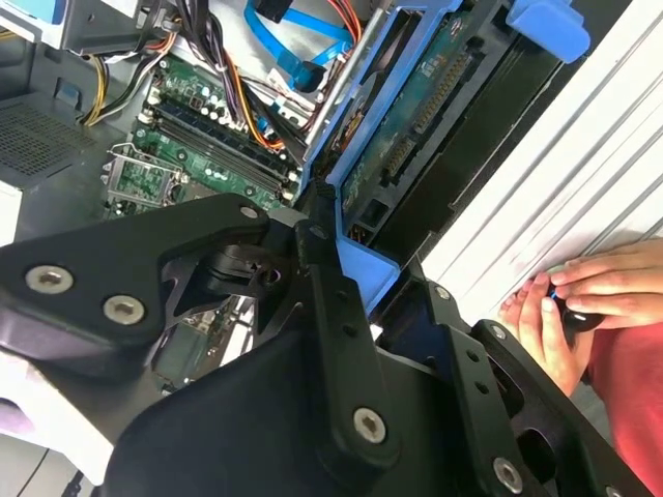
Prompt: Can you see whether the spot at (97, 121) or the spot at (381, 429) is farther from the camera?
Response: the spot at (97, 121)

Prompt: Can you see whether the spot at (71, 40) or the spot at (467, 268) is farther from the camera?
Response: the spot at (467, 268)

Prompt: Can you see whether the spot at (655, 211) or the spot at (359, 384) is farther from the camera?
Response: the spot at (655, 211)

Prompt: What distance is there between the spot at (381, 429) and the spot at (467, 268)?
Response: around 43.9 cm

